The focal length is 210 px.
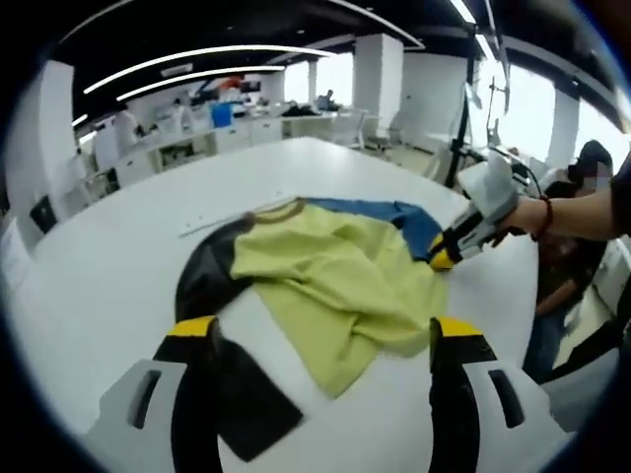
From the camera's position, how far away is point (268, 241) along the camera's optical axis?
323 mm

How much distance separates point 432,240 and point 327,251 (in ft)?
0.635

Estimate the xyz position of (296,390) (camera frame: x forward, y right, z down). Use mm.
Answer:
(163, -27, 155)

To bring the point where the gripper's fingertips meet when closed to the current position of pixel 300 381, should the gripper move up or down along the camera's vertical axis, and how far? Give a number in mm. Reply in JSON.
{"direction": "down", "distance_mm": 99}

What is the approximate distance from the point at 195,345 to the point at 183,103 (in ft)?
20.359

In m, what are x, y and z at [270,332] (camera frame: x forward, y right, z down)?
(0.217, -0.061, 0.114)

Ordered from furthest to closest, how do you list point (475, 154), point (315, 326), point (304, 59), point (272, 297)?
point (304, 59), point (475, 154), point (272, 297), point (315, 326)

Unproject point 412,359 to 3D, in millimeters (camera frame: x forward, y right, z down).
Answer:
(188, 99, 140)

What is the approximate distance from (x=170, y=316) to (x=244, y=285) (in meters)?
0.121

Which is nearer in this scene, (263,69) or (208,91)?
(208,91)

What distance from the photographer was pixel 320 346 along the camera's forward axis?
0.204 metres

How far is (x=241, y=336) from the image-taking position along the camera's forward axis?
0.682 feet

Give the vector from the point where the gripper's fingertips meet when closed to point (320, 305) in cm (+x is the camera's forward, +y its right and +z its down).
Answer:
(12.4, 0.0, 3.9)

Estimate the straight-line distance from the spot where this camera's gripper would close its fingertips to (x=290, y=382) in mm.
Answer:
114

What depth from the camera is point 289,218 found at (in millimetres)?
404

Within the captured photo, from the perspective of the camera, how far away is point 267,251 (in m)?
0.321

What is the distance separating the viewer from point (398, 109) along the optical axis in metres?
3.801

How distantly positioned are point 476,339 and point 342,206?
398 millimetres

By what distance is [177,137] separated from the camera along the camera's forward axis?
1.562m

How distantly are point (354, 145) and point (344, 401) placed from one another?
268.8 centimetres

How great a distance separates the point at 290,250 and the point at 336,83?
5.552 m

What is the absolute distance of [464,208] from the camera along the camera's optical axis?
0.487m

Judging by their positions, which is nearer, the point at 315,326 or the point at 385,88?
the point at 315,326

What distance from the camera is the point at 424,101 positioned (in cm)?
357.9

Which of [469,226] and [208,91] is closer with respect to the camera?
[469,226]

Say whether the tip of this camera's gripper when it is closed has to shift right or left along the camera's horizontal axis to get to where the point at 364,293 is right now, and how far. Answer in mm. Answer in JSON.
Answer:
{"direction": "right", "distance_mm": 51}

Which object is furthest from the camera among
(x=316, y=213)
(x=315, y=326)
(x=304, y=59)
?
(x=304, y=59)
